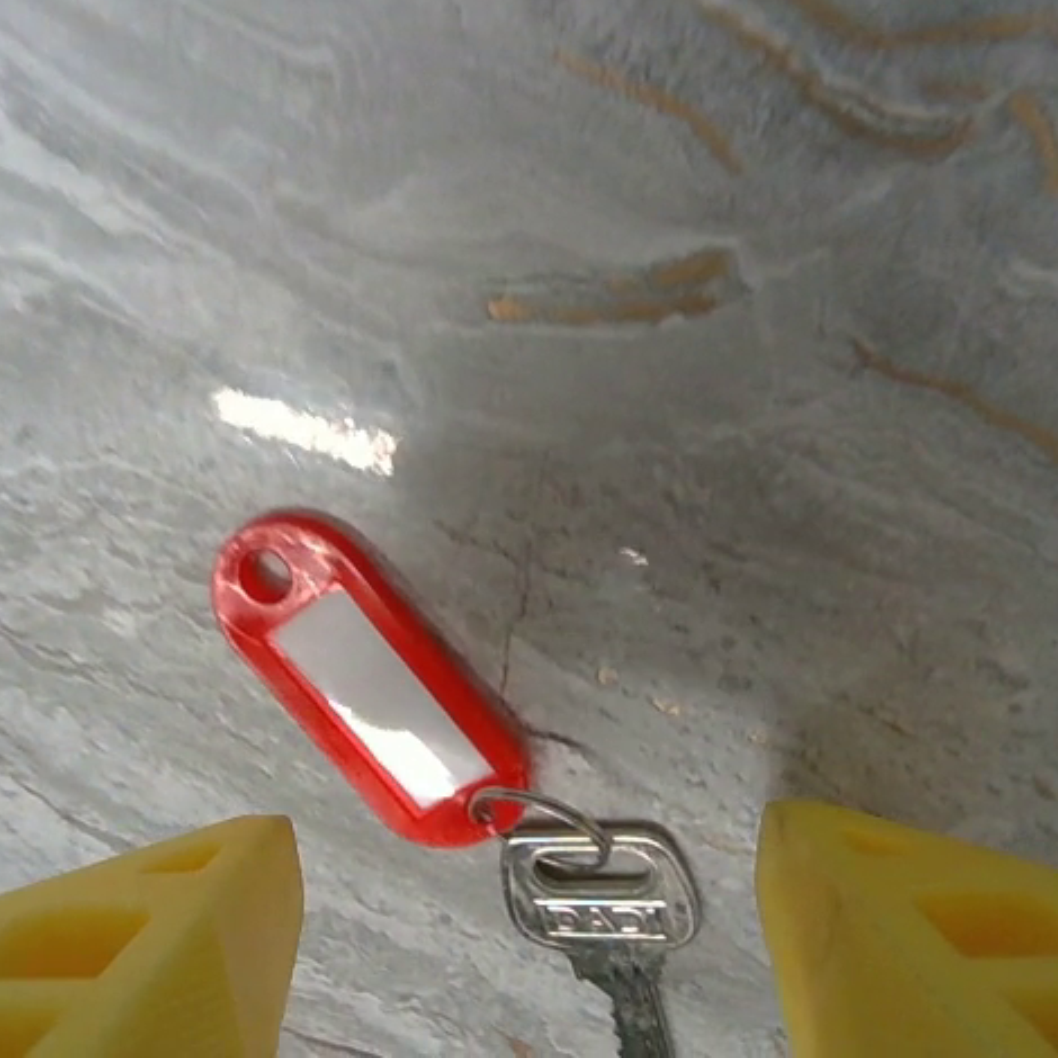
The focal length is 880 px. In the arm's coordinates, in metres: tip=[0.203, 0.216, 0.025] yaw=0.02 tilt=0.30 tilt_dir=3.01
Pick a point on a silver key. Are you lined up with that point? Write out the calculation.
Silver key: pixel (626, 912)
Spot straight below the gripper: (559, 766)
Offset right in the image ≈ 0.009 m
Offset up in the image ≈ -0.021 m
Image right, in the arm's axes = (cos(yaw), sin(yaw)) = (cos(0.02), sin(0.02)) = (1.000, 0.020)
Image up, in the arm's axes = (-sin(yaw), cos(yaw)) = (-0.020, 1.000)
Move = offset right · image right + offset up · image up = 0.009 · (1.000, 0.020) + (-0.021) · (-0.020, 1.000) = (0.009, -0.021) m
New position = tip + move = (0.203, 0.216) + (0.009, -0.021) = (0.212, 0.195) m
Length of the move = √(0.009² + (-0.021)²) = 0.023 m
Lined up (within 0.02 m)? 0.023 ≥ 0.02, so no
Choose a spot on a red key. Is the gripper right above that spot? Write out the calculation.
Red key: pixel (311, 608)
Spot straight below the gripper: (559, 766)
Offset right in the image ≈ -0.030 m
Offset up in the image ≈ 0.020 m
Image right, in the arm's axes = (cos(yaw), sin(yaw)) = (cos(0.02), sin(0.02)) = (1.000, 0.020)
Image up, in the arm's axes = (-sin(yaw), cos(yaw)) = (-0.020, 1.000)
Move = offset right · image right + offset up · image up = -0.030 · (1.000, 0.020) + 0.020 · (-0.020, 1.000) = (-0.030, 0.019) m
New position = tip + move = (0.203, 0.216) + (-0.030, 0.019) = (0.173, 0.235) m
Length of the move = √((-0.030)² + 0.019²) = 0.036 m
Lined up (within 0.02 m)? 0.036 ≥ 0.02, so no
